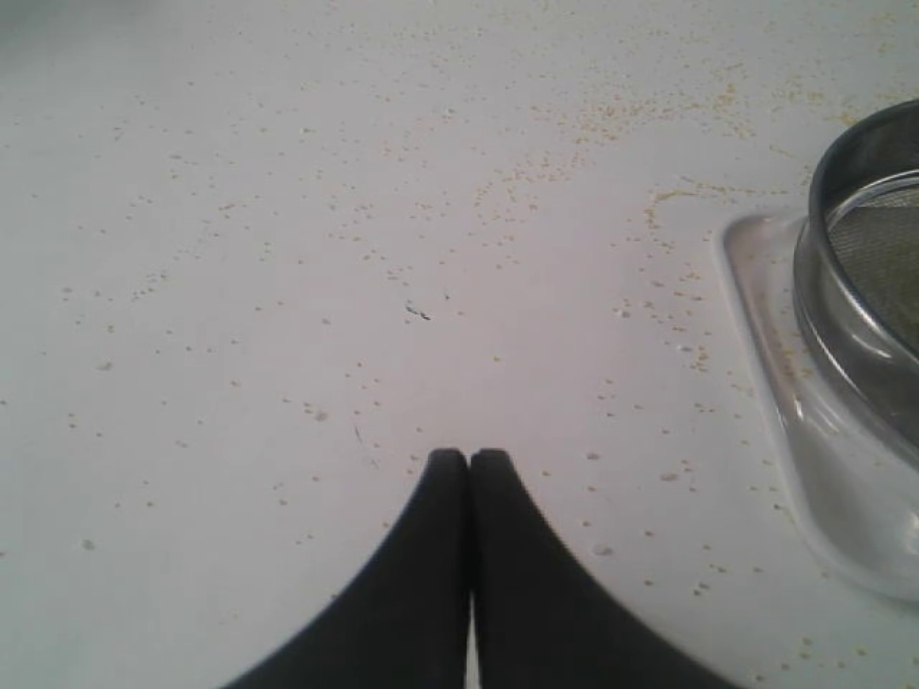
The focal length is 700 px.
1. Is the sieve at 856,251 positioned less than 120mm from the arm's fingertips?
No.
